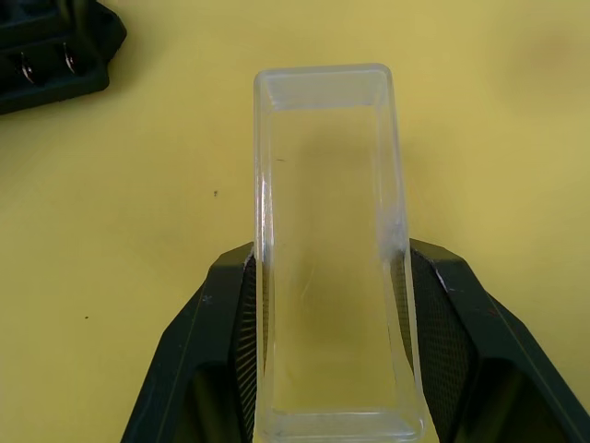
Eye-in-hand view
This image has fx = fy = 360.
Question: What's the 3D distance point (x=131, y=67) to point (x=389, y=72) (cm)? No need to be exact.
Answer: 10 cm.

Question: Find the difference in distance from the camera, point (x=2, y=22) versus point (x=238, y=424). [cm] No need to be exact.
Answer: 4 cm.

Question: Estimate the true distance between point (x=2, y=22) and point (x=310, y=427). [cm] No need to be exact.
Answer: 15 cm.

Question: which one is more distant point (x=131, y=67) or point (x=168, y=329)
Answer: Point (x=131, y=67).

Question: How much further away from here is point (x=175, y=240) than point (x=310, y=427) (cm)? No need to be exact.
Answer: 4 cm.

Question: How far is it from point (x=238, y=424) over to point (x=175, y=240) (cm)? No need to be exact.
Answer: 7 cm.

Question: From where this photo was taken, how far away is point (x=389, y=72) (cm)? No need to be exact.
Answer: 9 cm.

